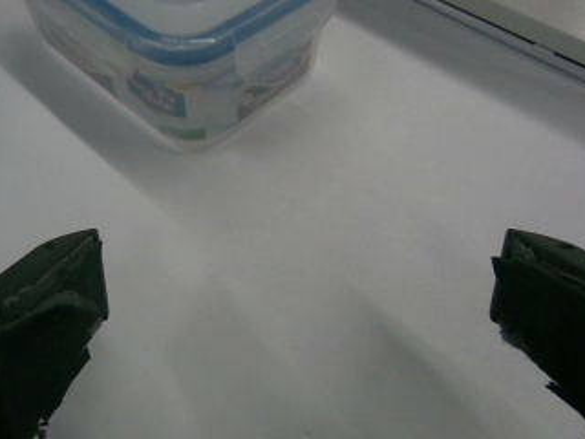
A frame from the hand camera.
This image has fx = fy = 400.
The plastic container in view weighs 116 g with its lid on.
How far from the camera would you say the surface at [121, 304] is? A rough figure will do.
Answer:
120 mm.
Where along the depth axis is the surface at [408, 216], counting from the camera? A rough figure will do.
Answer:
150 mm.
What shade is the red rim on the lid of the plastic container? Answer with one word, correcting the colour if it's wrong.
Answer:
Blue
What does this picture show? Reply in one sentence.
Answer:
It shows a gripper's two dark fingers over a white surface, with a clear, blue-lidded plastic container beyond them.
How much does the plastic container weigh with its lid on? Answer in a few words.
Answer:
116 g
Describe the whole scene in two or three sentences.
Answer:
A clear plastic container with a blue-rimmed lid sits on a plain white surface near the top left. Two dark gripper fingers reach in from the left and right edges, with empty surface between them. Part of a pale object with a dark line along its edge shows in the top right corner.
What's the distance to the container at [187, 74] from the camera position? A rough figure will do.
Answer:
112 mm.
